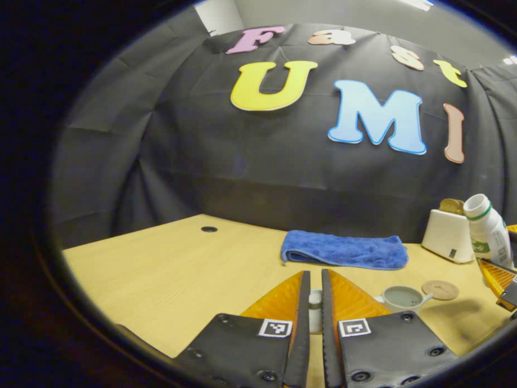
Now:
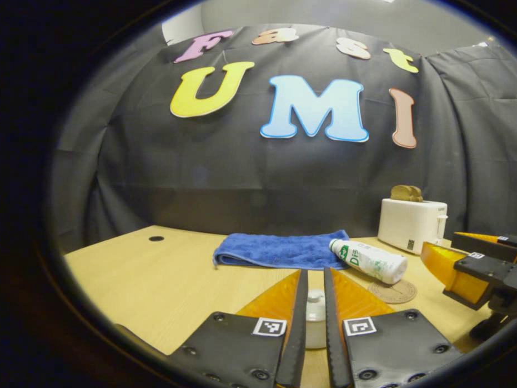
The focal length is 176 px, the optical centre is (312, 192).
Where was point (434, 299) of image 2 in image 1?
[469, 299]
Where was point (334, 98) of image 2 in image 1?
[396, 108]
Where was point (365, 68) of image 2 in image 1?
[421, 80]
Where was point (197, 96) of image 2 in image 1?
[261, 91]
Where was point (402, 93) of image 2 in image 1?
[455, 108]
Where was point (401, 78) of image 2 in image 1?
[452, 92]
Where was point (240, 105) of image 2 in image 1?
[305, 105]
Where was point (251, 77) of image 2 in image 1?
[315, 78]
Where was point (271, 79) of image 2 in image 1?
[335, 83]
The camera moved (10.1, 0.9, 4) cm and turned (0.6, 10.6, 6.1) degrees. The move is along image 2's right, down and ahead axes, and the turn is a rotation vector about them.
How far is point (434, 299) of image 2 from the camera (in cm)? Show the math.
Same point in image 1: (469, 299)
Lens distortion: too large to triangulate
Depth by eye ≈ 19.5 cm
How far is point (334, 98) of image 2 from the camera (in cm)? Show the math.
Same point in image 1: (396, 108)
Lens distortion: too large to triangulate
Depth by eye ≈ 60.3 cm
